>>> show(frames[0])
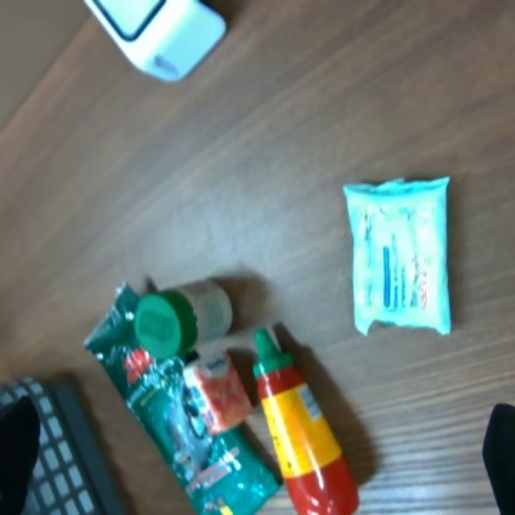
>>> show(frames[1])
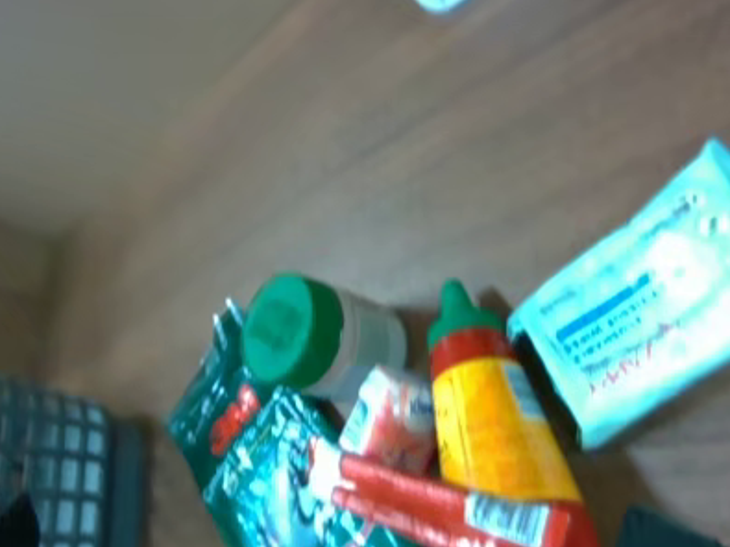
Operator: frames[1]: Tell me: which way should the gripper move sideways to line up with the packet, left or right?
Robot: Right
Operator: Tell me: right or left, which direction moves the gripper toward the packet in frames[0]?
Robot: Right
